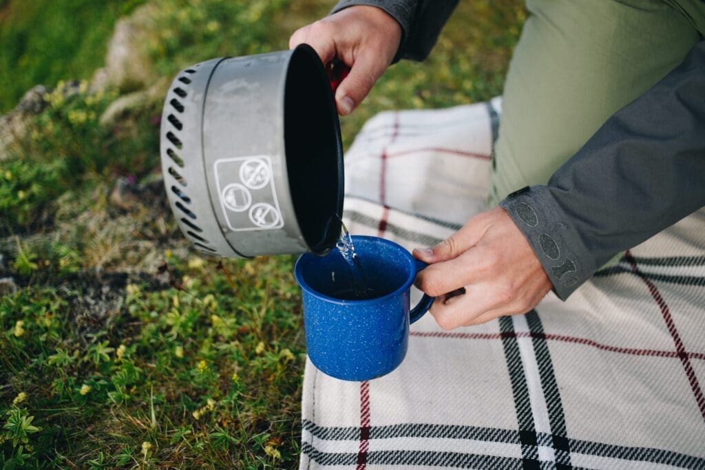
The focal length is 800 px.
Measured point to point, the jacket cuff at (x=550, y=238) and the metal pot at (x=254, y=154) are 23 cm apart.
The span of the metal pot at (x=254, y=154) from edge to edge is 12 cm.
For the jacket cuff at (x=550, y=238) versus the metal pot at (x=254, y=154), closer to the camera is the metal pot.
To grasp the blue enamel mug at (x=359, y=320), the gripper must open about 8 cm.
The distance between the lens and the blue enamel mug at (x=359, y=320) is 55 cm.
